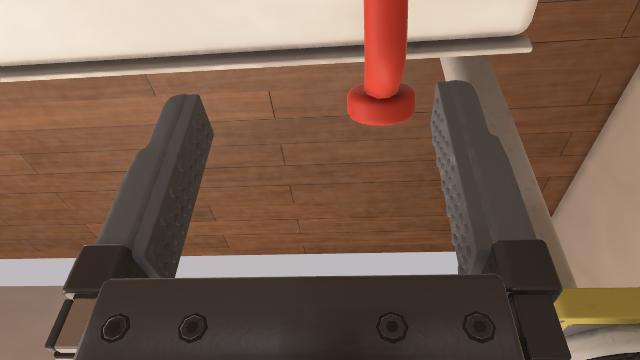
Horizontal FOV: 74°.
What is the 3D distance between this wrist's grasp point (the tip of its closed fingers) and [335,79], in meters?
1.333

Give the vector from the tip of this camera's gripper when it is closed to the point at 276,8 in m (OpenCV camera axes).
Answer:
(-0.028, -0.093, 0.153)

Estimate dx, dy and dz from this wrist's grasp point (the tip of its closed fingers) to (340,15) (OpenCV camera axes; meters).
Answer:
(0.015, -0.089, 0.155)

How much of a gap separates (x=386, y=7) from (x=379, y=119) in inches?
2.32

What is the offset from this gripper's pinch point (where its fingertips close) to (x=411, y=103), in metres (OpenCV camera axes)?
(0.047, -0.017, 0.085)

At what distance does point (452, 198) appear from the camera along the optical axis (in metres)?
0.103

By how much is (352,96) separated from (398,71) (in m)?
0.039

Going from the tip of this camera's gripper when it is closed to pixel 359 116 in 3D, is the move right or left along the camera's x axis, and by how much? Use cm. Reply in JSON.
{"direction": "right", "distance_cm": 2.1}

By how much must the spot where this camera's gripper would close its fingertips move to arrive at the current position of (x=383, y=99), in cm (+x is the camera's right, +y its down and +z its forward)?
(3.2, -1.8, 7.8)

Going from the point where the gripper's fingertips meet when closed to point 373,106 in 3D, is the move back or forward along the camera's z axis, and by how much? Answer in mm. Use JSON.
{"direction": "forward", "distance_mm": 80}

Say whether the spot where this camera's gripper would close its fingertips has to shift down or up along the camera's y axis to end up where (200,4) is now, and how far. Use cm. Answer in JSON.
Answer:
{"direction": "up", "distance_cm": 9.5}

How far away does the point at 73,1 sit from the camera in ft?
0.926

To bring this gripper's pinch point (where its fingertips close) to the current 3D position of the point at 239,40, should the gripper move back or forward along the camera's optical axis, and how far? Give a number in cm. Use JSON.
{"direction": "forward", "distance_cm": 17.2}

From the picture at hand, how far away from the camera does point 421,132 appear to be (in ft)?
5.235

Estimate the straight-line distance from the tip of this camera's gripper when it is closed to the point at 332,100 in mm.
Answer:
1388

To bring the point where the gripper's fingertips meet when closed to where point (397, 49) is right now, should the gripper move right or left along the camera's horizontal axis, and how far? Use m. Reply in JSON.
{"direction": "right", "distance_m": 0.033}

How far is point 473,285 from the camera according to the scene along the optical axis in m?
0.068

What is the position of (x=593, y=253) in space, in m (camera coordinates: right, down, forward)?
(1.062, 0.285, 1.638)

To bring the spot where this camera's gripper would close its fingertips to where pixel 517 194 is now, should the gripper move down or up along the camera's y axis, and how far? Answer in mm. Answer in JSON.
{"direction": "down", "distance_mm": 25}
